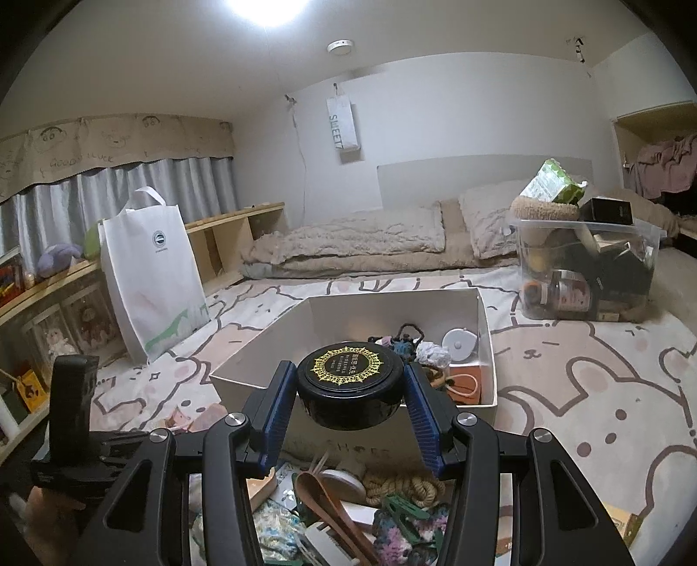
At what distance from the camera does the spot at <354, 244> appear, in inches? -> 37.9
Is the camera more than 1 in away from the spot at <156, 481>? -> Yes
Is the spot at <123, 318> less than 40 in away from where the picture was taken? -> Yes
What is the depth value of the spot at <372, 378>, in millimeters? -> 105
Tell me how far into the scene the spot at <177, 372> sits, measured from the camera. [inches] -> 19.3
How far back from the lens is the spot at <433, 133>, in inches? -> 41.4
